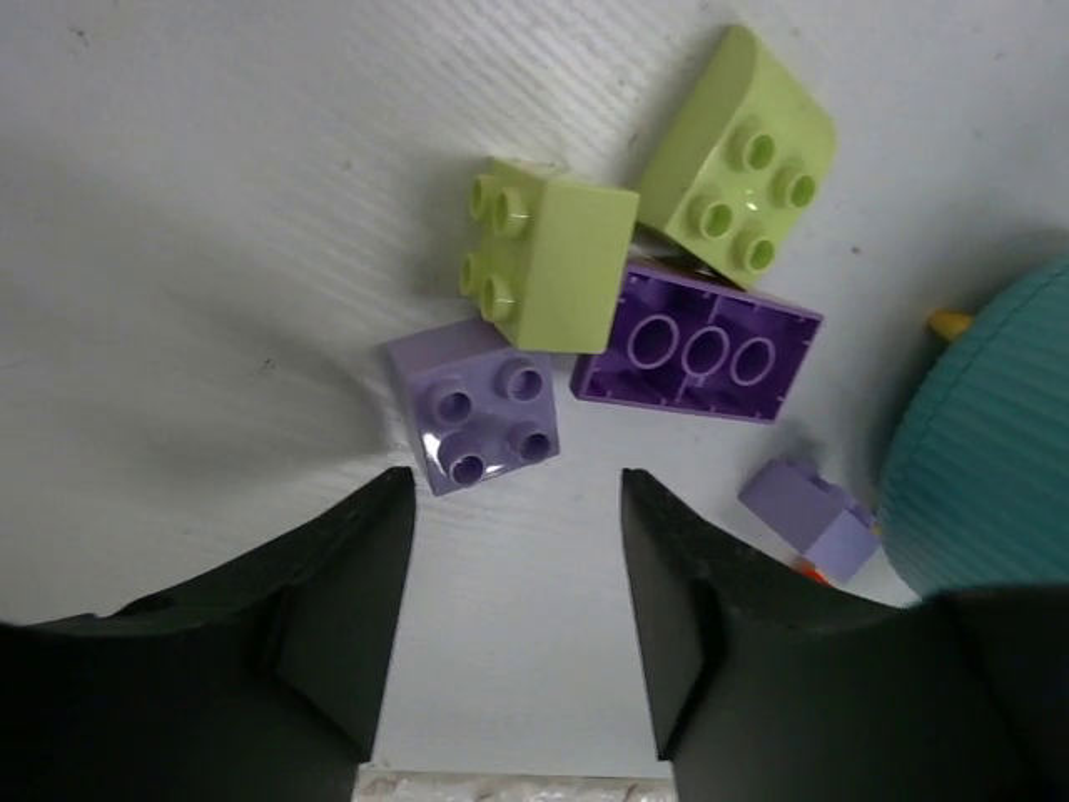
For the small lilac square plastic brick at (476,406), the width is 32 millimeters.
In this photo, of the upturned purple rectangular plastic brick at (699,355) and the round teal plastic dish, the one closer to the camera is the upturned purple rectangular plastic brick.
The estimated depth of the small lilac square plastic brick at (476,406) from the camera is 136 millimeters.
